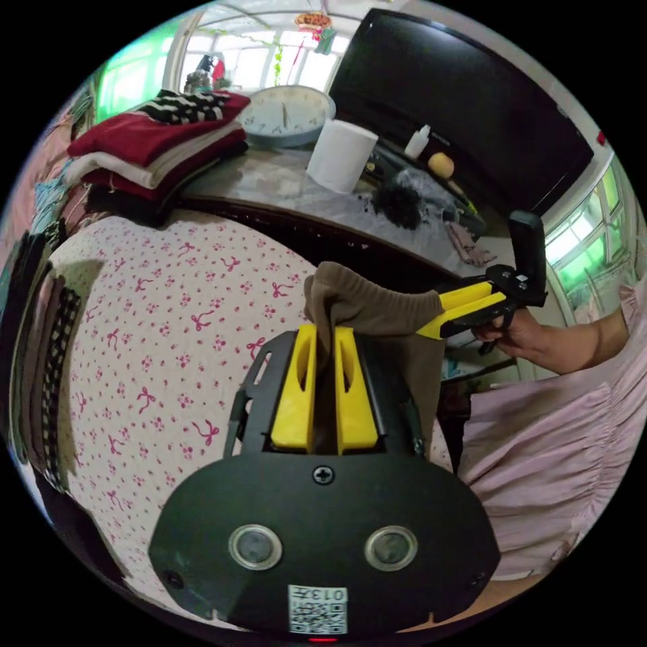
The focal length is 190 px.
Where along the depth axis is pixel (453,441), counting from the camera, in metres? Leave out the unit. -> 0.433
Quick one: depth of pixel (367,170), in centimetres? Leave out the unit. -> 50.4
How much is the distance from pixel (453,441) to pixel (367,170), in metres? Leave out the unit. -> 0.911
